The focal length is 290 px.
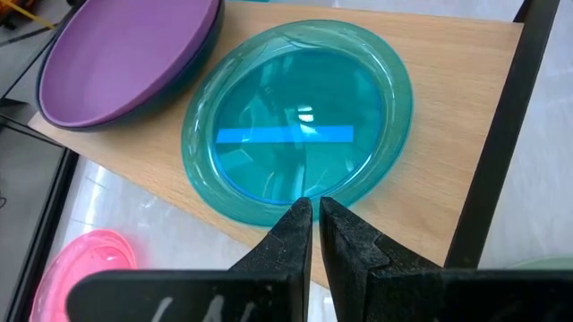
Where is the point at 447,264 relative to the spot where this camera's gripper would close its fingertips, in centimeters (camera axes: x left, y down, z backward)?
(-5.3, 2.1, -0.5)

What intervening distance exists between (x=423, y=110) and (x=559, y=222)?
191mm

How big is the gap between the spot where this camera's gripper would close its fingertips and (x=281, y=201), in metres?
0.07

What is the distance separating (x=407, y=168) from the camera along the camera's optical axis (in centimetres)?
17.2

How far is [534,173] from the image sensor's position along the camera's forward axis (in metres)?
0.28

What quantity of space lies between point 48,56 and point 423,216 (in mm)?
361

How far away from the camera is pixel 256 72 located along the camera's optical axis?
21.9 centimetres

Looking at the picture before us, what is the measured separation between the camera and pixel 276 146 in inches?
7.58

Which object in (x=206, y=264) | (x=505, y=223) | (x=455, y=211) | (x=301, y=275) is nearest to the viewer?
(x=301, y=275)

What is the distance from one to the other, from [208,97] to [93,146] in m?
0.12

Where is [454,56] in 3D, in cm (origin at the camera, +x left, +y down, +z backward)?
(-11.0, -7.2, -19.2)

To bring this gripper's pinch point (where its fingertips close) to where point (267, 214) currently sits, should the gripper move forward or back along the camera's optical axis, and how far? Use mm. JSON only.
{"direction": "forward", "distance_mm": 61}

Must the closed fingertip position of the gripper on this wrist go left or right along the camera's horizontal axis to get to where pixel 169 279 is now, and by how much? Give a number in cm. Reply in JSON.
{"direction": "left", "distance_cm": 2.4}

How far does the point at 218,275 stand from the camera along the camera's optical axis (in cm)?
3.4

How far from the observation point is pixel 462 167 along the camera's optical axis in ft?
0.53

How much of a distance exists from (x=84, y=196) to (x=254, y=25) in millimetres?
388

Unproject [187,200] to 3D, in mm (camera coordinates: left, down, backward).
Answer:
(71, 26, -203)

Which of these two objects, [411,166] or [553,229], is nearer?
[411,166]

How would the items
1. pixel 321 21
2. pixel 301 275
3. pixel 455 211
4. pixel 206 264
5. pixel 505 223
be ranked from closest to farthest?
pixel 301 275 < pixel 455 211 < pixel 321 21 < pixel 505 223 < pixel 206 264

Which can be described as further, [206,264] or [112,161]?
[206,264]

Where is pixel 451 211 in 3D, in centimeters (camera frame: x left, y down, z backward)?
(-8.7, 2.5, -15.4)

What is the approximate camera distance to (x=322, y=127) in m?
0.19

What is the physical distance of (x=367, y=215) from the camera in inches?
6.54

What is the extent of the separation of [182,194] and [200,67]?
101 mm

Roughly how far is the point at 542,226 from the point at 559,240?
15 millimetres

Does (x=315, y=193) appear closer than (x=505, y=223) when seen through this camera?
Yes

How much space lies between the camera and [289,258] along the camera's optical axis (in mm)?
62
